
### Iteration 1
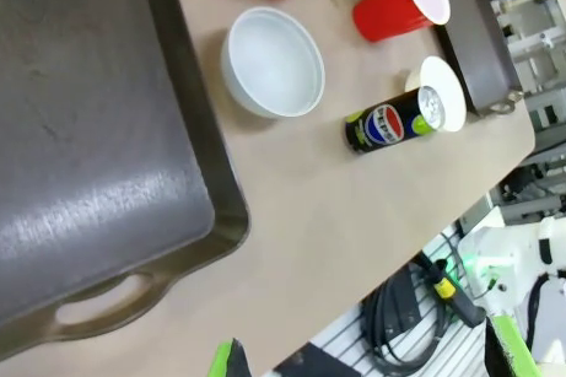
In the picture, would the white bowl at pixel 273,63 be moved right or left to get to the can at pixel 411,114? right
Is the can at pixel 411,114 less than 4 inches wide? yep

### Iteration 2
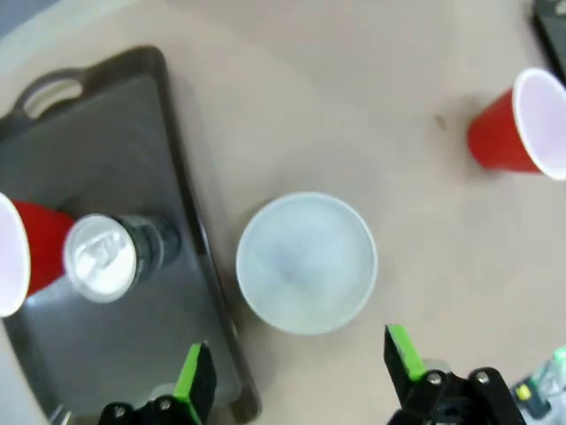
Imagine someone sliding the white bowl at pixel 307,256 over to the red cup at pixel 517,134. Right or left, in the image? right
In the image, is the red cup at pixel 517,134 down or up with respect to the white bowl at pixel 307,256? up
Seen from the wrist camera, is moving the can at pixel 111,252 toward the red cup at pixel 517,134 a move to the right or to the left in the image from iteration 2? right
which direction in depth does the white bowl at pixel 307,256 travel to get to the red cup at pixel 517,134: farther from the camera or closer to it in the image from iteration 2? closer
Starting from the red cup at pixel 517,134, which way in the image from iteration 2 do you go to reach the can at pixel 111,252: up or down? down
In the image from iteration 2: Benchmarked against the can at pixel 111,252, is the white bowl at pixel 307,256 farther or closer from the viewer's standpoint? farther
